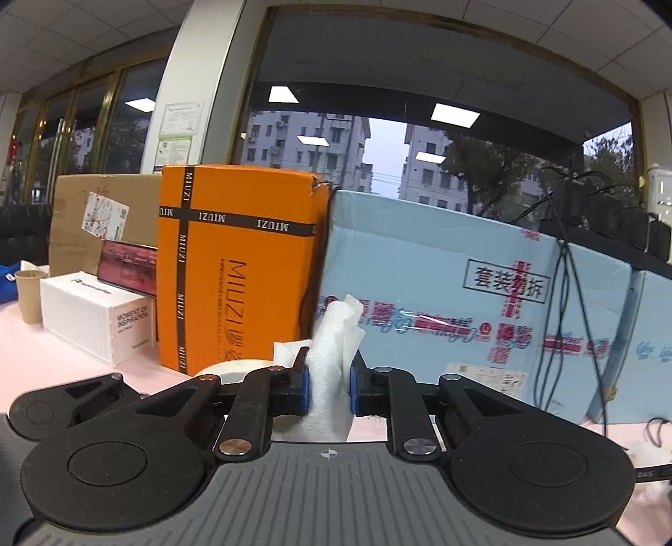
* **more remote of the surface at x=398, y=260 and the surface at x=185, y=76:** surface at x=185, y=76
* **the surface at x=481, y=226 depth (mm):** 357
* **range to the surface at x=338, y=370 (mm):** 112
* **depth of the surface at x=98, y=69 (mm):** 2185
